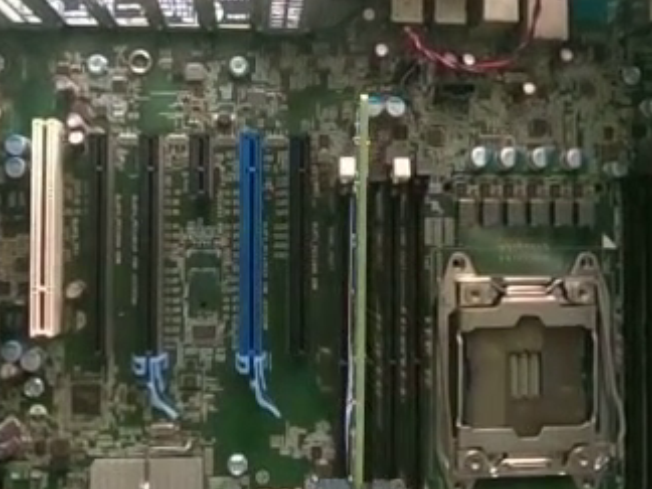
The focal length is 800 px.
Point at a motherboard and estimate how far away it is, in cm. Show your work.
Pixel: (276, 266)
Opposite edges: (1, 318), (627, 306)
Apparent span = √((627 - 1)² + (318 - 306)²) = 626 px
Actual span ≈ 26.1 cm
Depth = focal length · actual span / apparent span = 800 · 26.1 / 626 = 33.4 cm
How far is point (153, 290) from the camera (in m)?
0.319
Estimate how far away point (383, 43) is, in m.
0.336
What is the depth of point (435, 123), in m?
0.338
